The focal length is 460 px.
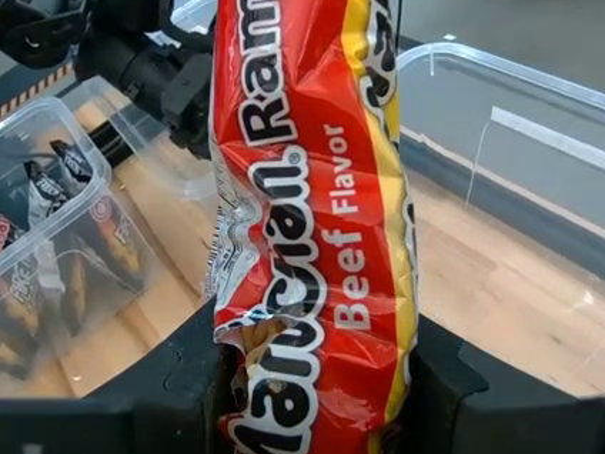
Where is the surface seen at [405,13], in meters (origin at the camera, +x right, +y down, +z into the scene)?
(0.451, -0.941, 2.077)

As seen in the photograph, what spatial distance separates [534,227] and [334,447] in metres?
0.391

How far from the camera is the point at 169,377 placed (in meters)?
0.062

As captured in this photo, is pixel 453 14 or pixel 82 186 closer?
pixel 82 186

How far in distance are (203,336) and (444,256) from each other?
1.227 ft

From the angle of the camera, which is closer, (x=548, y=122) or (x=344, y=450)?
(x=344, y=450)

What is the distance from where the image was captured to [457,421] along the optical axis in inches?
2.51

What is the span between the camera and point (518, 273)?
0.398 m

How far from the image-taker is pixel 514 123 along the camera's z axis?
13.59 inches

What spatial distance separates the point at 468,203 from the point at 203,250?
26.5 cm

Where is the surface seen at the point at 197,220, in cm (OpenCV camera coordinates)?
(-11.8, -0.7, 51.1)

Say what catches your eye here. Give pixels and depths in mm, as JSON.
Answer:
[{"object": "red-and-yellow noodle packet", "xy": [308, 219], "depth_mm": 70}]

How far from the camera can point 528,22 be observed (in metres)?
1.846

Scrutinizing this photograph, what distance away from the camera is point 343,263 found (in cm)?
7.0

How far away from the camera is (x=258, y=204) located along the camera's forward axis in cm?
7.4

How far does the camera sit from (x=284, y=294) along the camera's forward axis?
0.073 meters

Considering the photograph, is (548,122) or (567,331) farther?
(567,331)

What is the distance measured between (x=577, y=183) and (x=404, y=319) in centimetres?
32.9
